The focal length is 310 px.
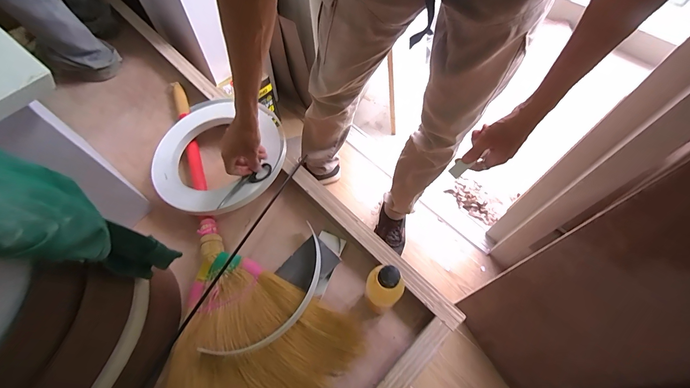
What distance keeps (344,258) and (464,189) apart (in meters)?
0.75

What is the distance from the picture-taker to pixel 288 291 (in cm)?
56.0

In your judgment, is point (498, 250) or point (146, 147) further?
point (498, 250)

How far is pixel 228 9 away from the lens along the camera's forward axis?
1.303 feet

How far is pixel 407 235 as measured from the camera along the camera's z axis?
1.01 meters

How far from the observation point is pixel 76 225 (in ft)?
0.93

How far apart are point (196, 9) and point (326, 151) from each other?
1.662 feet

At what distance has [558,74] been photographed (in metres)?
0.40

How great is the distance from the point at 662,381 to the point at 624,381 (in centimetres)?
7.4

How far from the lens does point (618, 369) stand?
0.63m

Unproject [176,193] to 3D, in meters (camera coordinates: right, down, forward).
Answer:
(-0.356, 0.000, 0.648)

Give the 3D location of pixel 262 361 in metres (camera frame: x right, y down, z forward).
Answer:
(-0.138, 0.282, 0.518)

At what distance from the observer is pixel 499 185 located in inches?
46.47

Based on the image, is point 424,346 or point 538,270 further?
point 538,270

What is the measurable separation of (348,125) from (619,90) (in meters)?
0.78

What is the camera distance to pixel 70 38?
0.76 metres

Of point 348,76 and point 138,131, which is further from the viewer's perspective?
point 138,131

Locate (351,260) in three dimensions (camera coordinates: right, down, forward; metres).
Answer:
(0.014, 0.132, 0.614)

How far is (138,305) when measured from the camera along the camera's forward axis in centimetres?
45.1

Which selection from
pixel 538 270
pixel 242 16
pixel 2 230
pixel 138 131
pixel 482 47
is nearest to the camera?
pixel 2 230

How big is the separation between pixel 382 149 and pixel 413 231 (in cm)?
45.7

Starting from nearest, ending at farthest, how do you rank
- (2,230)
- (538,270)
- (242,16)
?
(2,230) → (242,16) → (538,270)

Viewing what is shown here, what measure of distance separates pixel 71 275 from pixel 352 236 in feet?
1.42
